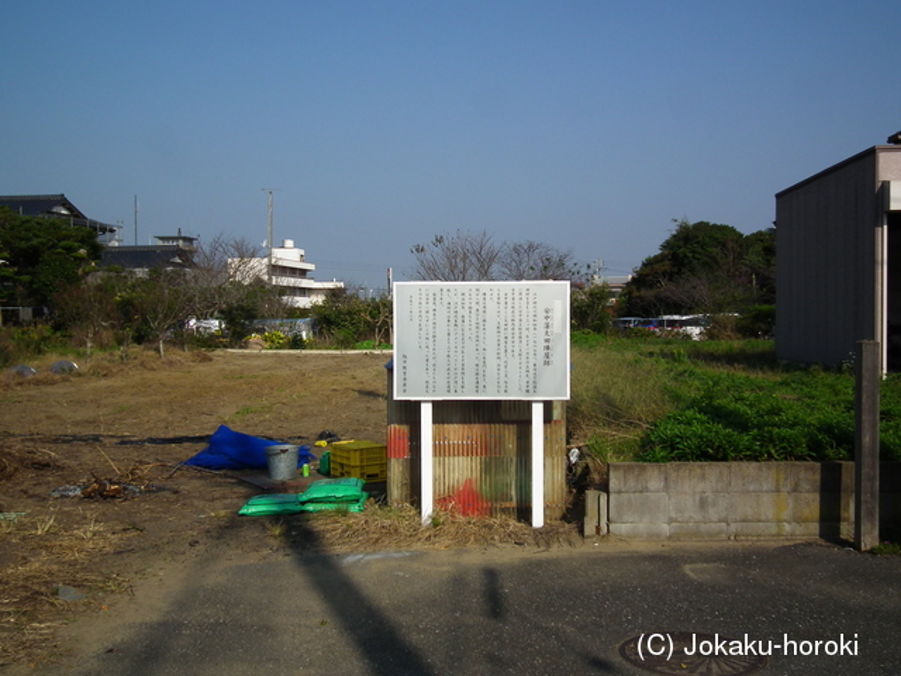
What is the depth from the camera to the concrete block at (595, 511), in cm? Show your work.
Opposite edges: (594, 489), (594, 537)
True size parallel to the image plane ≈ 35.2 cm
Size in the image = 537 − 489 = 48 px
Focal length ≈ 770 px
Distance = focal length × true size / size in the image = 770 × 35.2 / 48 = 564.7 cm
